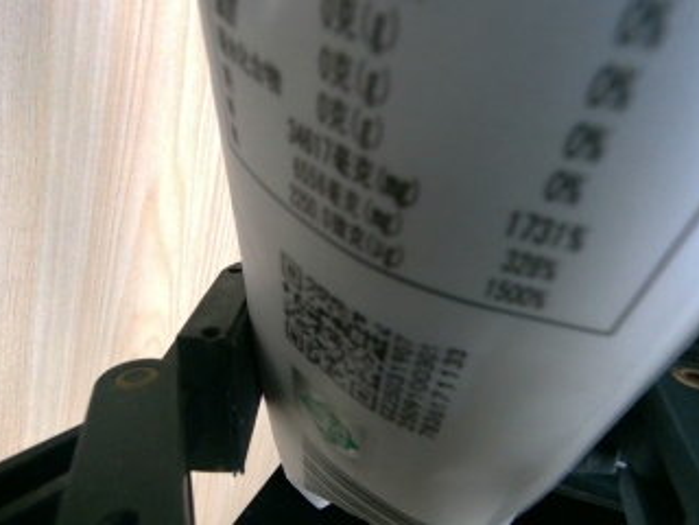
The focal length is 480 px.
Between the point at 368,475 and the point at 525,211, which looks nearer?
the point at 525,211

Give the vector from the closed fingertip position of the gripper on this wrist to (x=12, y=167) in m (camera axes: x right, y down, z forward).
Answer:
(-0.111, -0.036, 0.030)

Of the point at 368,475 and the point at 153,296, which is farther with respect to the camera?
the point at 153,296

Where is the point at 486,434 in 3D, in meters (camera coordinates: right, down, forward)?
(0.019, 0.023, 0.065)

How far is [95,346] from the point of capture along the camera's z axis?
19.6 centimetres

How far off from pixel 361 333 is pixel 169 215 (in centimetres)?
18.5

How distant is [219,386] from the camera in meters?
0.075

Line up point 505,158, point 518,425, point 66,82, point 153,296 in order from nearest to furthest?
point 505,158
point 518,425
point 66,82
point 153,296

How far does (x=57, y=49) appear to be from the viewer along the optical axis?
14.7 cm

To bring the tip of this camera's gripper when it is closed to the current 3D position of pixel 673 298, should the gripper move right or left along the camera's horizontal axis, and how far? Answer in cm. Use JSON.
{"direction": "right", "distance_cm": 2.5}

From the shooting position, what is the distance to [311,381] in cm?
7.1

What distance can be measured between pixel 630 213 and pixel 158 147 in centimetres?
19.9

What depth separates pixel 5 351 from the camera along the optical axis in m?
0.157

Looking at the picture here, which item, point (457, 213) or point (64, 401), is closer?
point (457, 213)

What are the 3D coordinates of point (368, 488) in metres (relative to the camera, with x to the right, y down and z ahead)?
(0.003, 0.039, 0.082)

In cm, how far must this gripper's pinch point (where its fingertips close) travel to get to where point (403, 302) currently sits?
5.9

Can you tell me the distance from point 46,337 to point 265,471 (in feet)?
1.078

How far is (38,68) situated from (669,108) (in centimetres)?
16.8

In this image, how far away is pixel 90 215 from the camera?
0.580ft

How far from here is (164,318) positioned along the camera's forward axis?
0.238m

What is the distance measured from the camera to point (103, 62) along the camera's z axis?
0.165 meters

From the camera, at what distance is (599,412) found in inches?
2.47

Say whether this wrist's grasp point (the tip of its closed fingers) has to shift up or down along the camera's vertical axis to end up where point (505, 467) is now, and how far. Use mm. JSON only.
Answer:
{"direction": "down", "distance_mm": 24}

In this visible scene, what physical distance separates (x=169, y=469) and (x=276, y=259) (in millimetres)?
28

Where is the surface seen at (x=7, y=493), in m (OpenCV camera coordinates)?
(-0.047, 0.031, 0.064)

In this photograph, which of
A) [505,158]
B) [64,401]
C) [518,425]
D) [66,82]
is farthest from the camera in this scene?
[64,401]
